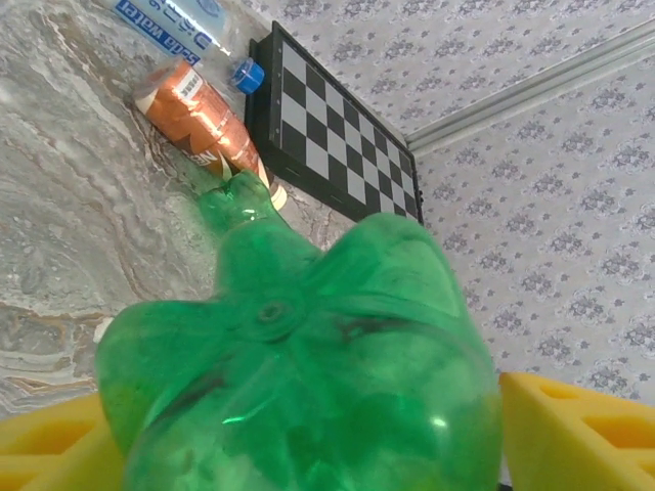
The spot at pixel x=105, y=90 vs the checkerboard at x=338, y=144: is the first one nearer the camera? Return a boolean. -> True
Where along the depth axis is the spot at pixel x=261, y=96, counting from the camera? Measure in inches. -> 17.3
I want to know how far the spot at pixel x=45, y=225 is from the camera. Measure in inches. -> 10.2
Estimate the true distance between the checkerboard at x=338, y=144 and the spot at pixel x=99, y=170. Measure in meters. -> 0.296
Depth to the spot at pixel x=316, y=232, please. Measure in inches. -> 19.6
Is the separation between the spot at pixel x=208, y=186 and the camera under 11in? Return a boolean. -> False
